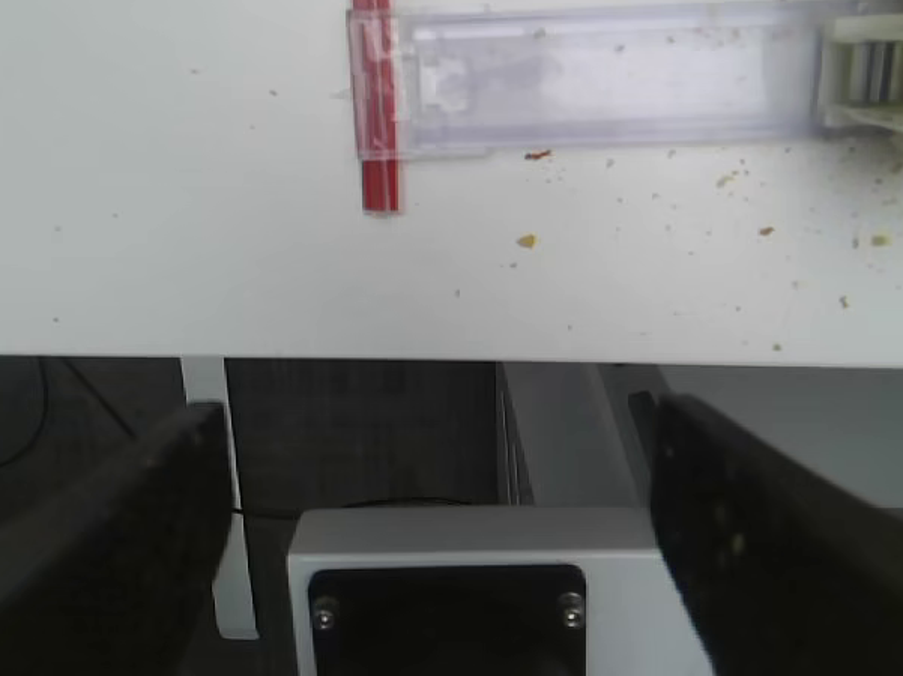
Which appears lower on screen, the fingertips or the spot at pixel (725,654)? the spot at pixel (725,654)
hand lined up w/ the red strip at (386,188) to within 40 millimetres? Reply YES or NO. YES
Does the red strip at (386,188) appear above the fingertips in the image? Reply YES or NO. YES
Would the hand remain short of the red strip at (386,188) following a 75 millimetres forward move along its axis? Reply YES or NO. YES
